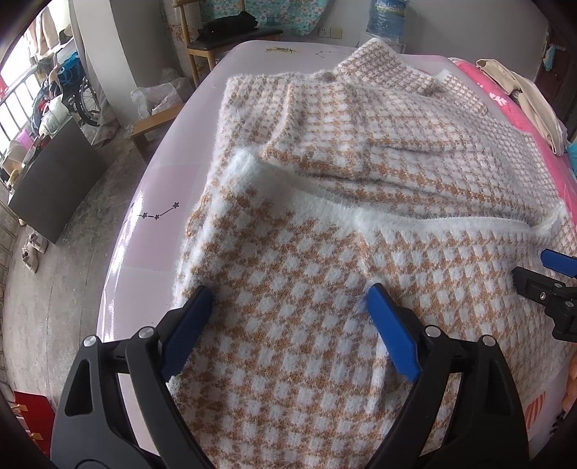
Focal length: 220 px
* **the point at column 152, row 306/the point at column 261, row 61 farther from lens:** The point at column 261, row 61
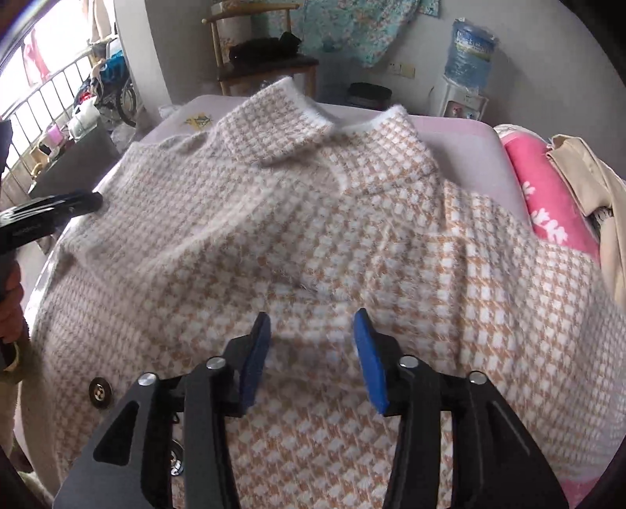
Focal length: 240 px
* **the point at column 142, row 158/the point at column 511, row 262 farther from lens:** The point at column 142, row 158
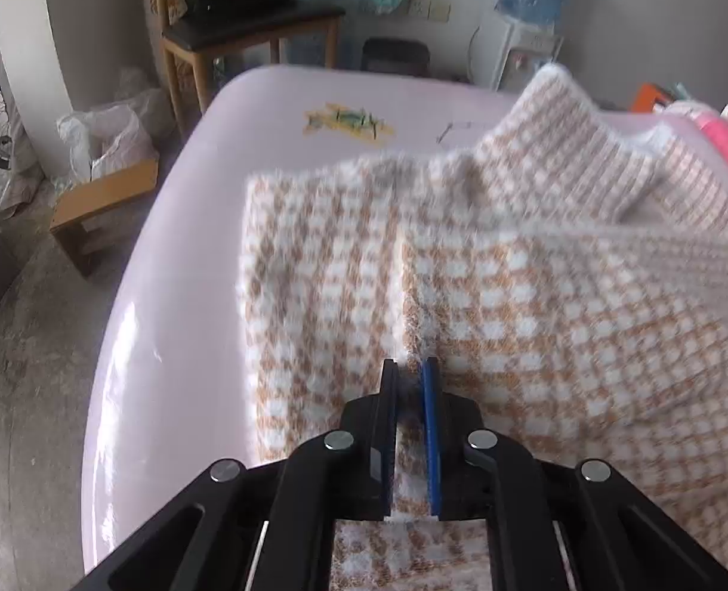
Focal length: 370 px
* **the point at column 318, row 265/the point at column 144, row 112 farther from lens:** The point at column 144, row 112
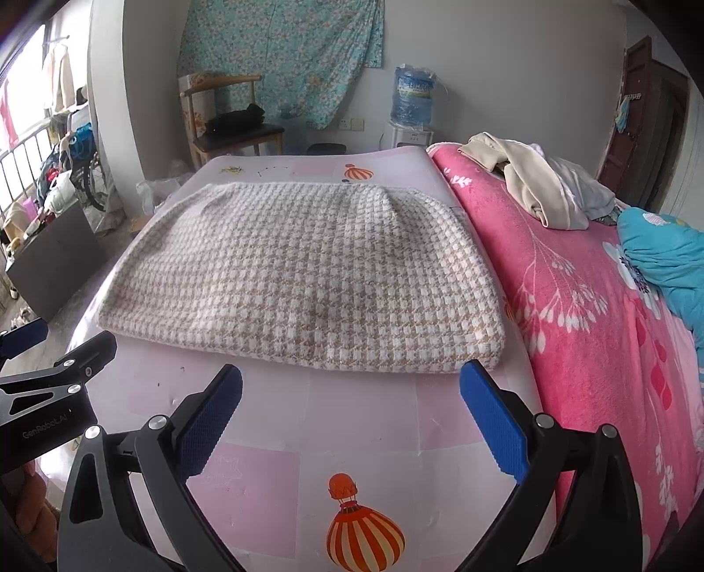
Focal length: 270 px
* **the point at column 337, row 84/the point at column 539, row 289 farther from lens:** The point at column 337, row 84
